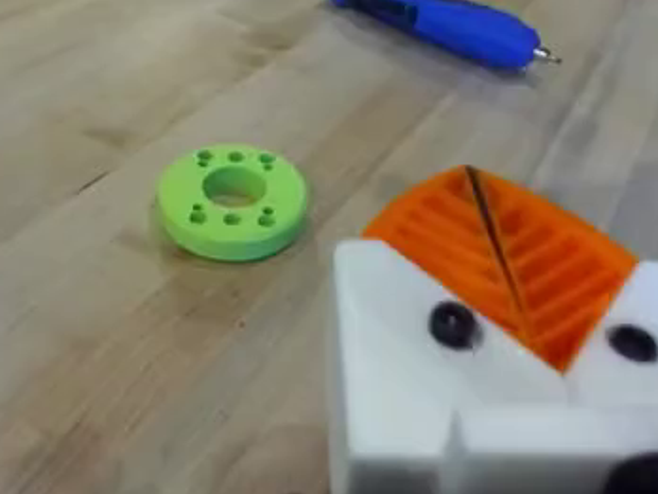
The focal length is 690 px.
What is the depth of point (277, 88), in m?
0.535
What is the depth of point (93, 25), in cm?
58.7
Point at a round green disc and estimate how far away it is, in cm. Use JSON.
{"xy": [233, 188], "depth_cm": 42.9}
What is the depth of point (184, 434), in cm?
30.4
